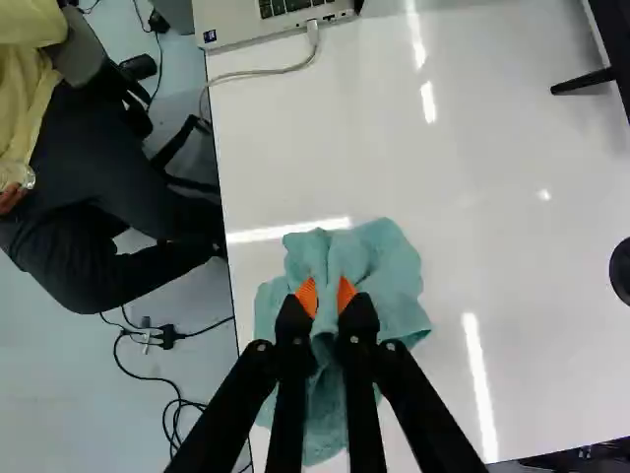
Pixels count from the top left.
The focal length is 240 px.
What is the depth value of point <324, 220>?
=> It's 29.9 cm away.
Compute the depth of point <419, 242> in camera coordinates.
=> 28.7 cm or so.
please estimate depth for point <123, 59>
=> The camera is 124.9 cm from point <123, 59>.
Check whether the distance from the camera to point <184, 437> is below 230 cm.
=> Yep.
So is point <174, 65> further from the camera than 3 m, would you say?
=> Nope.
